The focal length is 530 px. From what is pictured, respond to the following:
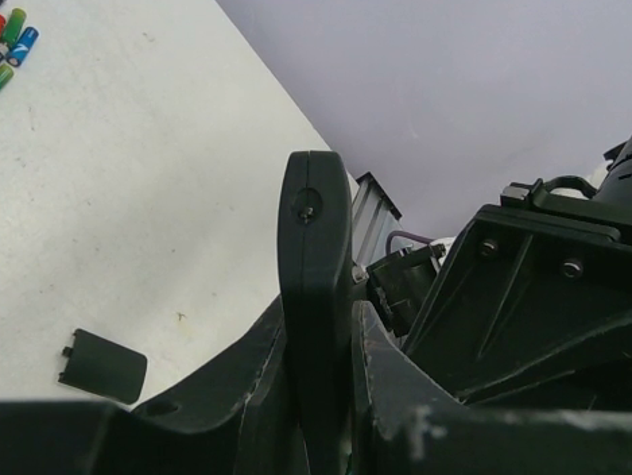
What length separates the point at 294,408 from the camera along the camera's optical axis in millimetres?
116

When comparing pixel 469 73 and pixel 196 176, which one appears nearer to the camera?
pixel 196 176

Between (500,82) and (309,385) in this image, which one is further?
(500,82)

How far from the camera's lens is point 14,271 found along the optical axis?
1.173 feet

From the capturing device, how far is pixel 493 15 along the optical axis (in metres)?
0.674

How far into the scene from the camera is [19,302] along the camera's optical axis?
1.153 feet

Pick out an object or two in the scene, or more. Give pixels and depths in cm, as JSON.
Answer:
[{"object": "remote", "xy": [316, 257], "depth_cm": 9.1}, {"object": "small dark battery cover", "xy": [101, 365], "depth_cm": 36.9}]

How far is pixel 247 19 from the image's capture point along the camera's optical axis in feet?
2.490

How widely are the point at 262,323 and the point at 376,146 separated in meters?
0.717

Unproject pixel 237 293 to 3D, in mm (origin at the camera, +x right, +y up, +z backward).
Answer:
(-74, -53, -509)

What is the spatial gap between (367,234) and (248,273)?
278 mm

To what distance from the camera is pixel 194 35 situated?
645mm

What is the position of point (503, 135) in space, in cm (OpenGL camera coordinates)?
(27.1, 14.7, -75.5)

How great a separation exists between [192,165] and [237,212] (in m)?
0.067

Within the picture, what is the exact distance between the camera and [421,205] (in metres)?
0.850

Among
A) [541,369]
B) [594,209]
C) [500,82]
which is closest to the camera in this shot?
[541,369]

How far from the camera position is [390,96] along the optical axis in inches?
30.11

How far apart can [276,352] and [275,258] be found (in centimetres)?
47.8
